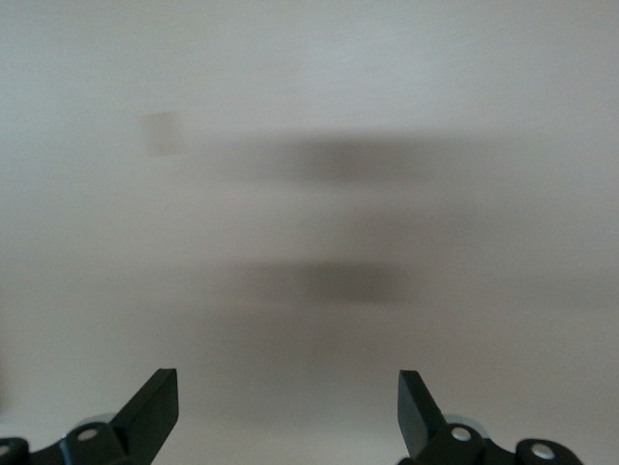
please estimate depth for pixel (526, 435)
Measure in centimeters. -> 32.2 cm
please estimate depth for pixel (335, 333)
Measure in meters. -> 0.309 m
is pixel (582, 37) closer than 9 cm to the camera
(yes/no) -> no
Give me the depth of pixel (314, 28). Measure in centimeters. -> 23.7 cm
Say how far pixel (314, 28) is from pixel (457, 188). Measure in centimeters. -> 14.2 cm
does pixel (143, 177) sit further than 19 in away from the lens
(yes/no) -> no
